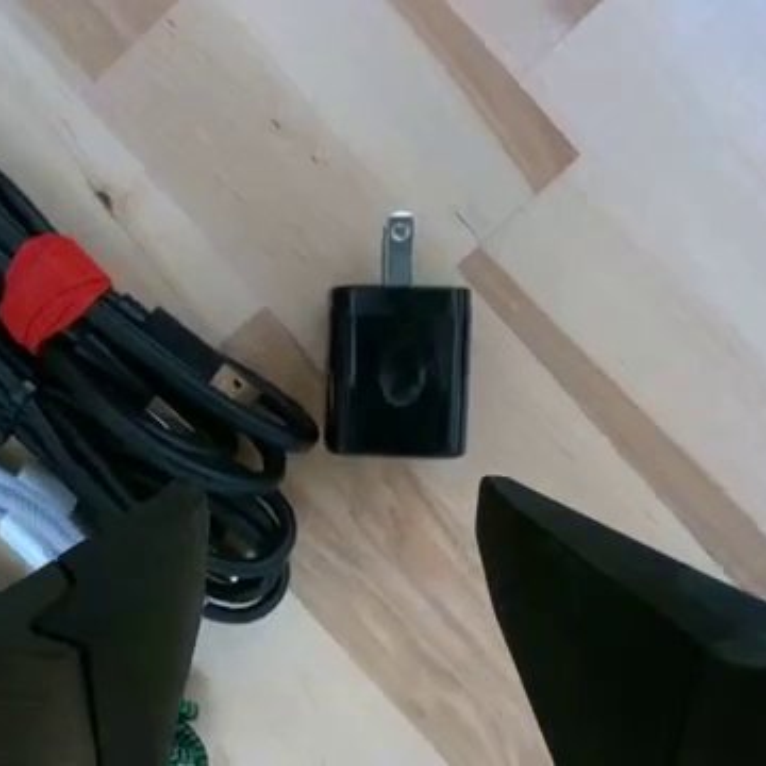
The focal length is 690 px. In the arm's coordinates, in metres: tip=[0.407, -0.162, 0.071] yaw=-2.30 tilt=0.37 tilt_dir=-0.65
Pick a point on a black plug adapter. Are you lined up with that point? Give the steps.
Black plug adapter: at (396, 322)
Spot straight below the gripper: (333, 467)
Offset right in the image ≈ 0.013 m
Offset up in the image ≈ 0.035 m
Image right, in the arm's axes = (cos(yaw), sin(yaw)) = (cos(-2.30), sin(-2.30)) = (-0.666, -0.746)
Image up, in the arm's axes = (-sin(yaw), cos(yaw)) = (0.746, -0.666)
Move = offset right × image right + offset up × image up = 0.013 × (-0.666, -0.746) + 0.035 × (0.746, -0.666) = (0.017, -0.033) m
Goal = tip + move = (0.407, -0.162) + (0.017, -0.033) = (0.424, -0.195) m
Distance to move = √(0.017² + (-0.033)²) = 0.037 m
Lined up (within 0.02 m)? 0.037 ≥ 0.02, so no
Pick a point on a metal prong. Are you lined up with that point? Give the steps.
Metal prong: at (396, 243)
Spot straight below the gripper: (333, 467)
Offset right in the image ≈ 0.014 m
Offset up in the image ≈ 0.054 m
Image right, in the arm's axes = (cos(yaw), sin(yaw)) = (cos(-2.30), sin(-2.30)) = (-0.666, -0.746)
Image up, in the arm's axes = (-sin(yaw), cos(yaw)) = (0.746, -0.666)
Move = offset right × image right + offset up × image up = 0.014 × (-0.666, -0.746) + 0.054 × (0.746, -0.666) = (0.031, -0.046) m
Goal = tip + move = (0.407, -0.162) + (0.031, -0.046) = (0.438, -0.208) m
Distance to move = √(0.031² + (-0.046)²) = 0.055 m
Lined up (within 0.02 m)? 0.055 ≥ 0.02, so no
